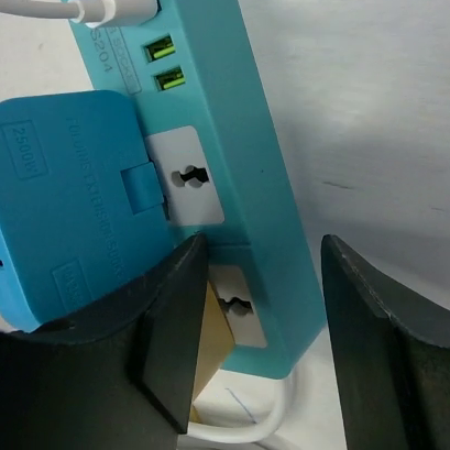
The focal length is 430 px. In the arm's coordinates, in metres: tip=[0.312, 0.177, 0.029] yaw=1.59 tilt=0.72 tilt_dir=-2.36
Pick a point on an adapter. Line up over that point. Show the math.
Adapter: at (53, 177)
Where the gripper would land: (264, 244)
Error right in the image ≈ -0.034 m
Error up in the image ≈ 0.034 m
Image right, in the arm's axes = (cos(yaw), sin(yaw)) = (cos(1.59), sin(1.59)) = (-0.019, 1.000)
Image up, in the arm's axes = (-sin(yaw), cos(yaw)) = (-1.000, -0.019)
Move = error right × image right + error up × image up = -0.034 × (-0.019, 1.000) + 0.034 × (-1.000, -0.019) = (-0.033, -0.035) m
Target = tip + move = (0.312, 0.177) + (-0.033, -0.035) = (0.279, 0.142) m
Distance to move = √((-0.033)² + (-0.035)²) = 0.048 m
Already lined up (within 0.02 m)? 0.048 ≥ 0.02, so no
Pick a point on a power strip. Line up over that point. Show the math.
Power strip: at (185, 64)
Where the gripper would land: (264, 244)
Error right in the image ≈ -0.019 m
Error up in the image ≈ 0.060 m
Image right, in the arm's axes = (cos(yaw), sin(yaw)) = (cos(1.59), sin(1.59)) = (-0.019, 1.000)
Image up, in the arm's axes = (-sin(yaw), cos(yaw)) = (-1.000, -0.019)
Move = error right × image right + error up × image up = -0.019 × (-0.019, 1.000) + 0.060 × (-1.000, -0.019) = (-0.060, -0.020) m
Target = tip + move = (0.312, 0.177) + (-0.060, -0.020) = (0.252, 0.157) m
Distance to move = √((-0.060)² + (-0.020)²) = 0.063 m
Already lined up (within 0.02 m)? 0.063 ≥ 0.02, so no
